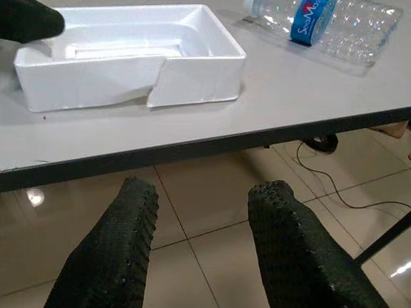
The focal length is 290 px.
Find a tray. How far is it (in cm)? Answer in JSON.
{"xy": [133, 58], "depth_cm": 18.6}
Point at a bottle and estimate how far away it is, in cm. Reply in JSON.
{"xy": [325, 24], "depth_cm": 29.3}
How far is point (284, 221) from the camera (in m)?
0.074
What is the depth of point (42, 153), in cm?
16.6
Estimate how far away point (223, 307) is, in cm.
80.0
